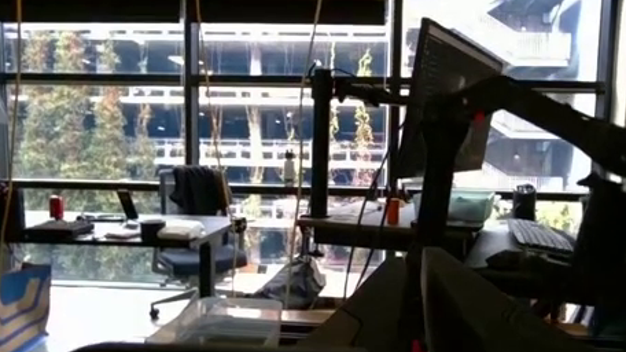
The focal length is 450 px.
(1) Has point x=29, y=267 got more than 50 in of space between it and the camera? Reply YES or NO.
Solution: YES
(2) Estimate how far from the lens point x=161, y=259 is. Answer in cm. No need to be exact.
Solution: about 314 cm
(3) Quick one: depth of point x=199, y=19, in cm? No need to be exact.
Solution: about 325 cm
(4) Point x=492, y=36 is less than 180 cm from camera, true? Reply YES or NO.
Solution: NO
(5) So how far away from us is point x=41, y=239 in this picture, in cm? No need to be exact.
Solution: about 210 cm
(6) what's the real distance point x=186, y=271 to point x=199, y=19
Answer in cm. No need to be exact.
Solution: about 174 cm
